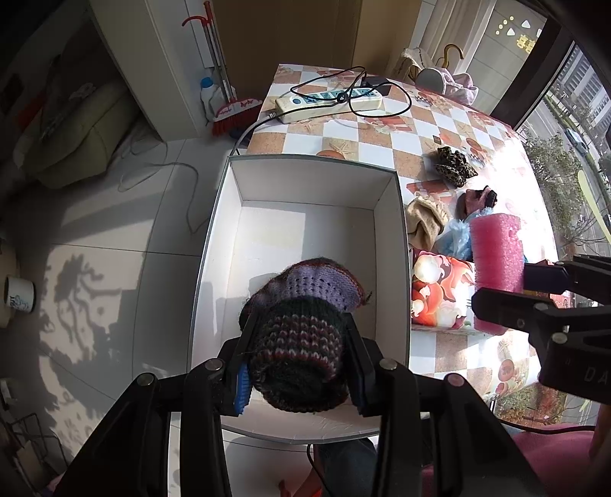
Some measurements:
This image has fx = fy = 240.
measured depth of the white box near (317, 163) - 25.7 centimetres
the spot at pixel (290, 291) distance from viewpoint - 10.8 centimetres
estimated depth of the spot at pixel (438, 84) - 49.8 centimetres
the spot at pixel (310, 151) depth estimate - 37.0 centimetres
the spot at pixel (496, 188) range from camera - 36.6 centimetres
